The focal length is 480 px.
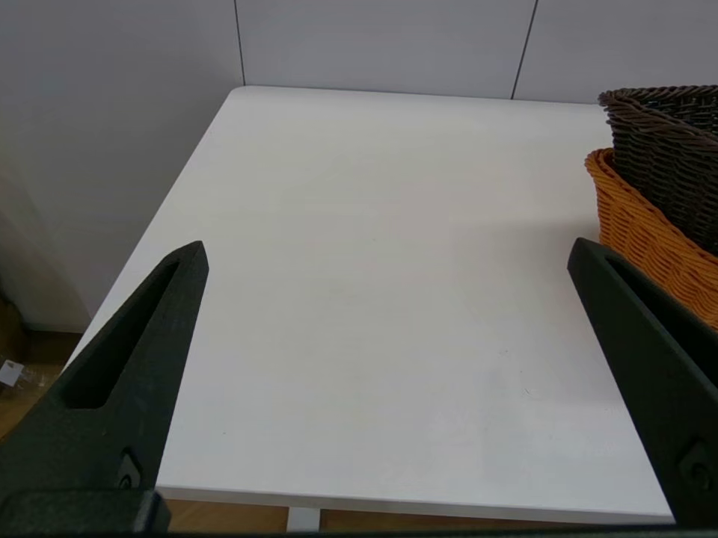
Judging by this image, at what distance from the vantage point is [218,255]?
0.42m

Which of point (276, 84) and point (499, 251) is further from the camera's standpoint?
point (276, 84)

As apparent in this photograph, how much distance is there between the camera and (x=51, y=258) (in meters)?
1.01

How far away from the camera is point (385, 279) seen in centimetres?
40.9

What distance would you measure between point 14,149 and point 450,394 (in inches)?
33.51

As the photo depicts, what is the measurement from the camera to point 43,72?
70.8 cm

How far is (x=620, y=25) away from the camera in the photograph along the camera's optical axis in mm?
636

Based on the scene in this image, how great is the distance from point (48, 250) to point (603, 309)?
1.12 m

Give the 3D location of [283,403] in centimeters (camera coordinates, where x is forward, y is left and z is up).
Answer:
(31.6, 5.0, -8.8)

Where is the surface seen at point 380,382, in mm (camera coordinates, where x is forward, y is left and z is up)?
(332, -15, -78)

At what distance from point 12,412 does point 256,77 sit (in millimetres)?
941

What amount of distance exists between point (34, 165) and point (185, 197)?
1.707ft

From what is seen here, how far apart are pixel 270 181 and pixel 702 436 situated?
0.48 m

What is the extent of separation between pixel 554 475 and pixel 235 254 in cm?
29.9

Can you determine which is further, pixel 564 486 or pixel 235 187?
pixel 235 187

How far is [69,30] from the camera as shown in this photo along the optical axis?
0.67 metres

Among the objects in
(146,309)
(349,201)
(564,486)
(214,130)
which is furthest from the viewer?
(214,130)

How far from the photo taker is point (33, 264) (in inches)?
40.25

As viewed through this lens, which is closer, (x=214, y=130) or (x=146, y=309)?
(x=146, y=309)

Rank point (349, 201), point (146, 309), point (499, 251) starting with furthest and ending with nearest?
point (349, 201) → point (499, 251) → point (146, 309)

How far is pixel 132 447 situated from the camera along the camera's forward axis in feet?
0.24

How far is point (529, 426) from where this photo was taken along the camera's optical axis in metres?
0.31

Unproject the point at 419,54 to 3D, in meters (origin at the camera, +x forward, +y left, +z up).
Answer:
(0.669, -0.084, 0.296)
